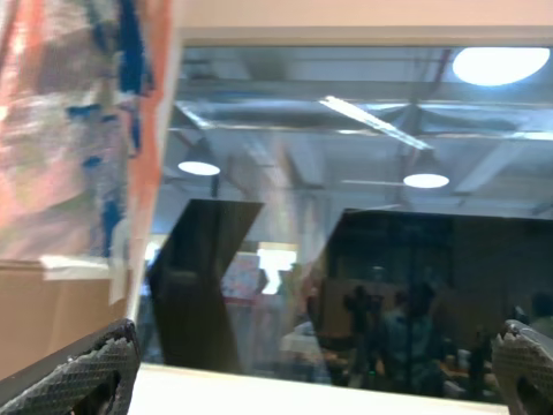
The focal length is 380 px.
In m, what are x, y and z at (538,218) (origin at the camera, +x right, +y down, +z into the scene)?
(0.624, 0.026, 0.828)

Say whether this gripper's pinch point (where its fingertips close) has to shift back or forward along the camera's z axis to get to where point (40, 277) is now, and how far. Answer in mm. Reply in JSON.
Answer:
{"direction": "forward", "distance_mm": 616}

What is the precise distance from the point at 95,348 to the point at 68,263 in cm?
77.5

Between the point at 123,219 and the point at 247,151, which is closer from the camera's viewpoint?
the point at 123,219

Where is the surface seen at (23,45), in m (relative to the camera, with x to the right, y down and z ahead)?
(-0.418, -0.269, 0.661)

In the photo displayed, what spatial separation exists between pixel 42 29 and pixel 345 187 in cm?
68.8

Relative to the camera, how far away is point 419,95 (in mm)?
957

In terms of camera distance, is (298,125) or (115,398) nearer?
(115,398)

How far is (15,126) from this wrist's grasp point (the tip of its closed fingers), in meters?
0.73

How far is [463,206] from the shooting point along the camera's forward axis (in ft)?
2.86

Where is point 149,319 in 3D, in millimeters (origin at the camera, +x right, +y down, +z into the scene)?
(-318, 284, 977)

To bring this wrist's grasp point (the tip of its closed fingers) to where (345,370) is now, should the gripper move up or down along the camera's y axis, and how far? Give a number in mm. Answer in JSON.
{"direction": "down", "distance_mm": 343}

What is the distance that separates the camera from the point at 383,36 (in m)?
0.96

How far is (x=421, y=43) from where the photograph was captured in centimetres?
95.2

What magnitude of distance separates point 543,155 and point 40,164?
1.09 m

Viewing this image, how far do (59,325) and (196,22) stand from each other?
2.776ft

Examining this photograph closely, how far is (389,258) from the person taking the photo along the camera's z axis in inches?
34.75

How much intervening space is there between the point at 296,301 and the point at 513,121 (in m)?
0.71

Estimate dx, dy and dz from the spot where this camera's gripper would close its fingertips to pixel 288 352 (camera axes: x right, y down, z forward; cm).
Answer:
(2.1, 31.0, 79.3)

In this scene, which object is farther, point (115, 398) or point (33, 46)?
point (33, 46)

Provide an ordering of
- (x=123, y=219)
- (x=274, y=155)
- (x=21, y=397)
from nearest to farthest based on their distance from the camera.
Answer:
(x=21, y=397) < (x=123, y=219) < (x=274, y=155)

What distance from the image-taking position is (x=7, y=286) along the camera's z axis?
2.135 ft

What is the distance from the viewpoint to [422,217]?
0.89 m

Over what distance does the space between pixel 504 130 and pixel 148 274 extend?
38.76 inches

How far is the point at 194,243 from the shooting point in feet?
3.27

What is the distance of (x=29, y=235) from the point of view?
686mm

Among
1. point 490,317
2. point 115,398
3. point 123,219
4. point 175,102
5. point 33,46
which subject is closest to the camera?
point 115,398
